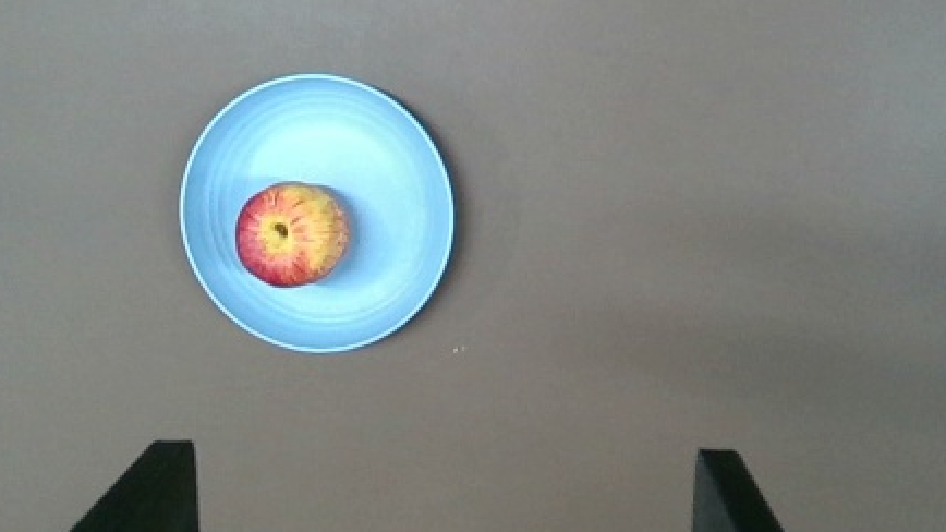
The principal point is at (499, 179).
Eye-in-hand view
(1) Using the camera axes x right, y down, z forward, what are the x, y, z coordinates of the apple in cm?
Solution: [-13.8, 3.1, 55.9]
